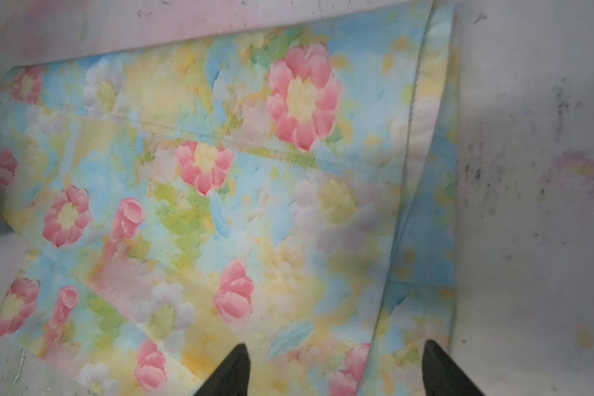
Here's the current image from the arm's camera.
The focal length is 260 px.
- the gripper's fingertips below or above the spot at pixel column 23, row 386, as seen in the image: above
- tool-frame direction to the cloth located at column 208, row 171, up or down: up
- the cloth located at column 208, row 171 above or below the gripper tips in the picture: above
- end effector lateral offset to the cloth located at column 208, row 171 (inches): left 3.0
